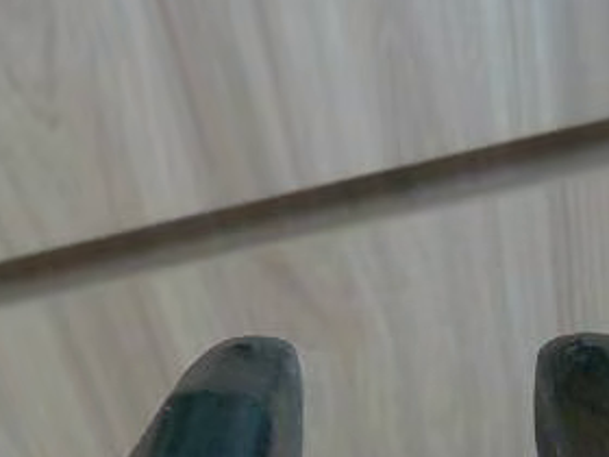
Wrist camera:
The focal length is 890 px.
Can you estimate how far the spot at pixel <233, 283> is from the spot at pixel <505, 331>?
[a] 10.4 inches
[b] 5.2 inches
Answer: b
How far is the spot at pixel <505, 331> from me, looking through this camera?
[a] 27.9 inches
[b] 81.0 inches
[c] 16.4 inches
[d] 47.5 inches
Answer: c
What's the distance from my viewpoint to the spot at pixel <107, 107>?
[a] 62.4 inches
[b] 29.8 inches
[c] 6.8 inches
[d] 14.2 inches
Answer: d
The spot at pixel <122, 314> is how far from the camera?
[a] 34.6 inches
[b] 15.7 inches
Answer: b
What is the depth value of the spot at pixel <233, 283>?
[a] 15.6 inches
[b] 8.9 inches
[c] 5.1 inches
[d] 2.9 inches
Answer: a
Need depth of the spot at pixel <381, 138> from the camera.
[a] 14.7 inches
[b] 3.1 inches
[c] 6.8 inches
[d] 32.0 inches
Answer: a
What depth does the camera see the spot at pixel <357, 14> at?
[a] 119.6 inches
[b] 28.5 inches
[c] 58.3 inches
[d] 13.9 inches
Answer: d
Along the viewing direction, how far away is the spot at pixel <573, 105>?
[a] 25.9 inches
[b] 14.7 inches
Answer: b
